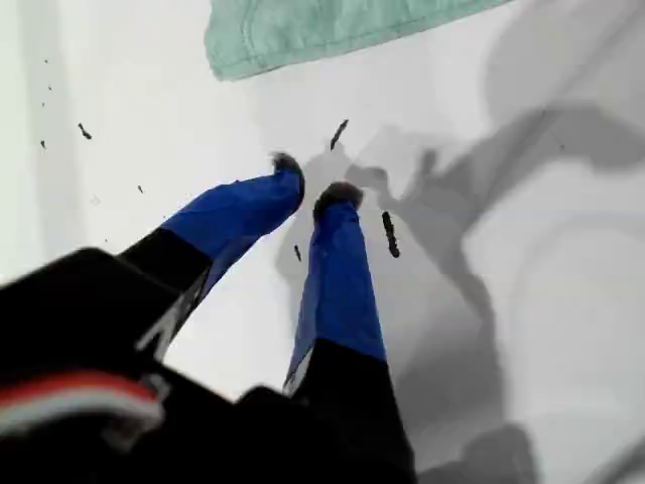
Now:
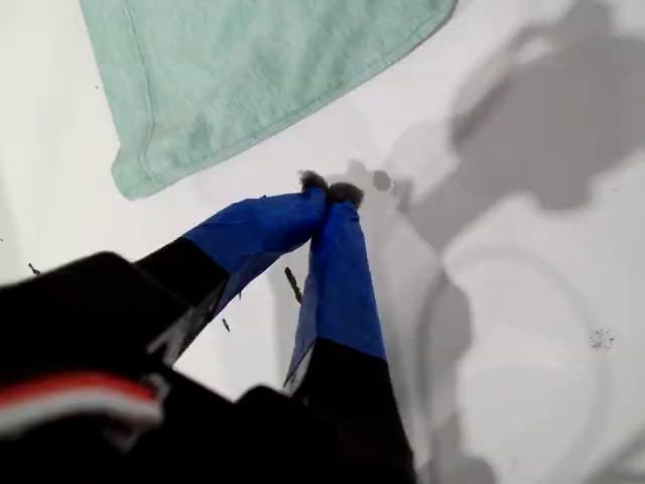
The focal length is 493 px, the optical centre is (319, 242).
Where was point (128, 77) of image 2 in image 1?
out of view
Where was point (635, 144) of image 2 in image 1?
out of view
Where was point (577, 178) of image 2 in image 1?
out of view
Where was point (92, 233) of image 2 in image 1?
[167, 108]
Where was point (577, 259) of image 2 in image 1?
out of view
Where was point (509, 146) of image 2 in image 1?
out of view
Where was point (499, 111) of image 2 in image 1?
out of view
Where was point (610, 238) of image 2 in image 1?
out of view
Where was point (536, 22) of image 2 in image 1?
out of view
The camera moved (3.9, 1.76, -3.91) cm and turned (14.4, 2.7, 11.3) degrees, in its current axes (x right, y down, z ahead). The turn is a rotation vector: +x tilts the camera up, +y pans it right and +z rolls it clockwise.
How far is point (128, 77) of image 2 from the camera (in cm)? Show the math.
Match in image 1: out of view, so can't triangulate
Estimated depth ≈ 26.8 cm
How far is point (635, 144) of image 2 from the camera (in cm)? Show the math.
Match in image 1: out of view, so can't triangulate
Estimated depth ≈ 17.0 cm
